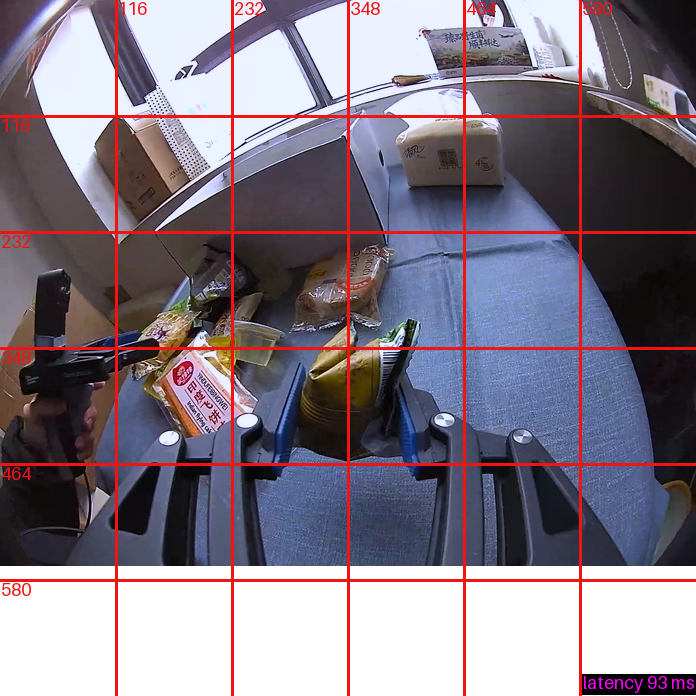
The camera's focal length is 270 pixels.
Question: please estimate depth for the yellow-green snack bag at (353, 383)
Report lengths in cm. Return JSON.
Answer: {"answer_cm": 9.1}

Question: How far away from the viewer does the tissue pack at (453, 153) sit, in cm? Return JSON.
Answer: {"answer_cm": 27.2}

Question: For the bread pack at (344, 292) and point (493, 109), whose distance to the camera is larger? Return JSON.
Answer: {"answer": "point (493, 109)"}

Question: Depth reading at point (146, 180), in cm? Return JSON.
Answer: {"answer_cm": 66.7}

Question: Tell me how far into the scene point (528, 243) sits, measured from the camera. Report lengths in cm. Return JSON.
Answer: {"answer_cm": 19.6}

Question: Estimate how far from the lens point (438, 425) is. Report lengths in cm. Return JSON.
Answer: {"answer_cm": 7.3}

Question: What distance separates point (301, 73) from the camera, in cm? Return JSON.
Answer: {"answer_cm": 72.1}

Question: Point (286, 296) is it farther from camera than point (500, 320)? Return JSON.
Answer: {"answer": true}

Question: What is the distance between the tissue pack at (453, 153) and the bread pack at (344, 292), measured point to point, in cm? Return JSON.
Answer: {"answer_cm": 22.7}

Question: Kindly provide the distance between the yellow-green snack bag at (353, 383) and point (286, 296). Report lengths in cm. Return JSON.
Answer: {"answer_cm": 19.9}

